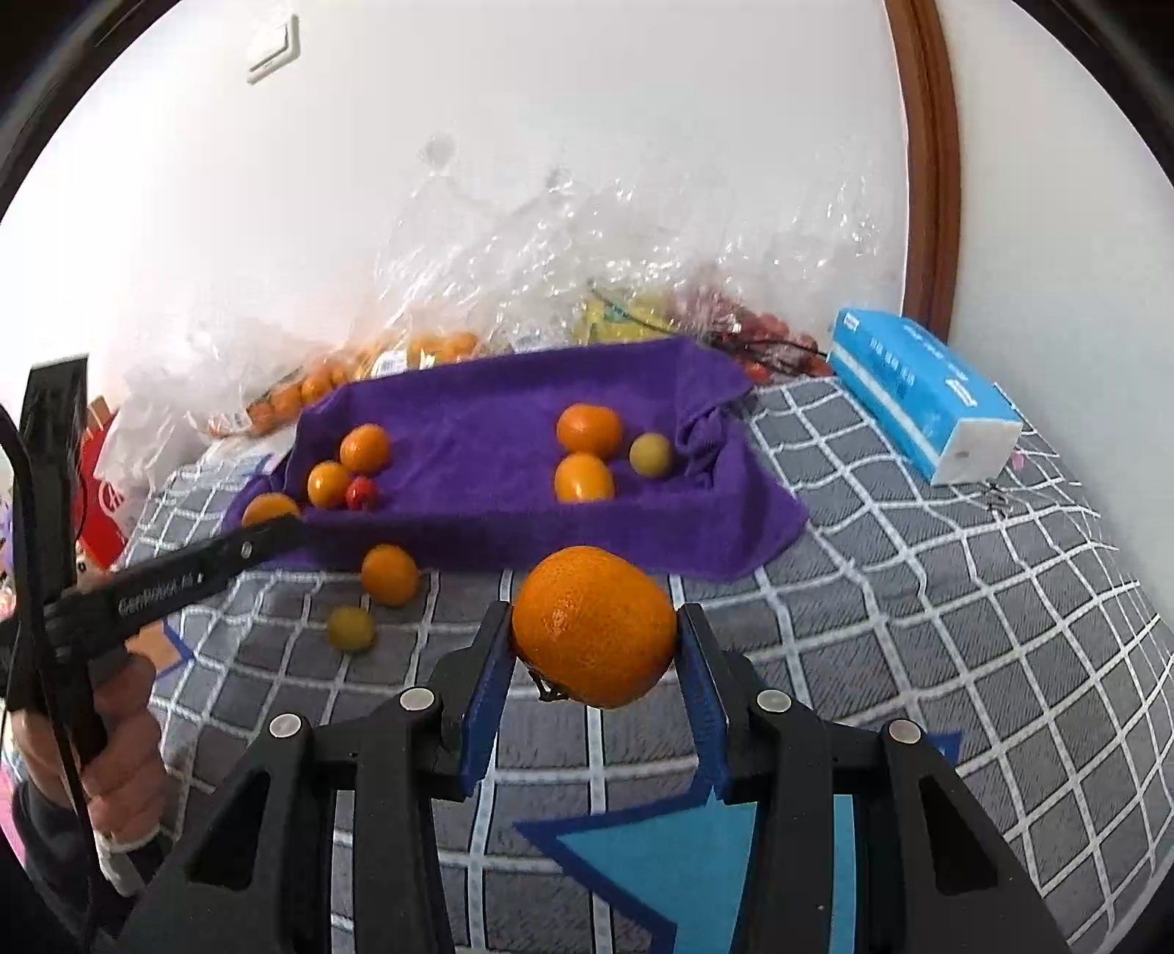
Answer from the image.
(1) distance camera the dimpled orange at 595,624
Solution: About 0.097 m from the camera.
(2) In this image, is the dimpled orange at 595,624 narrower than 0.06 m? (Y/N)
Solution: Y
